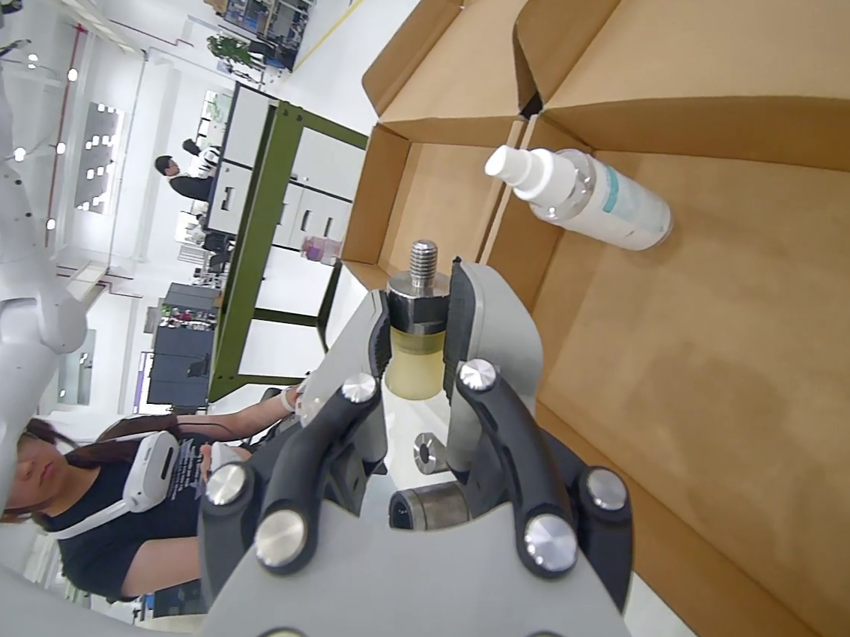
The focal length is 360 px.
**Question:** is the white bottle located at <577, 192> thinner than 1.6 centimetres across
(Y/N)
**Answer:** N

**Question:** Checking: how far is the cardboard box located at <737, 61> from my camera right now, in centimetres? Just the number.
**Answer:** 15.3

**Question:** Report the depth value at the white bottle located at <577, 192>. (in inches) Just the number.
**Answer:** 7.0

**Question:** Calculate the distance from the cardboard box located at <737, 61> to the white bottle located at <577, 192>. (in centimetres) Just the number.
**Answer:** 9.4

